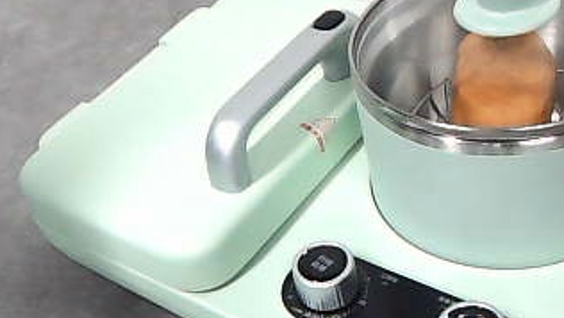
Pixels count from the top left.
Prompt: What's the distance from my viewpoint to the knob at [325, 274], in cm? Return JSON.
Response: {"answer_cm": 41.0}

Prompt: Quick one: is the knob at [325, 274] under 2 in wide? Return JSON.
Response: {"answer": true}

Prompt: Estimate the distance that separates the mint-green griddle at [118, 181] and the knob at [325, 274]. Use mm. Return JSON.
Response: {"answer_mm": 144}

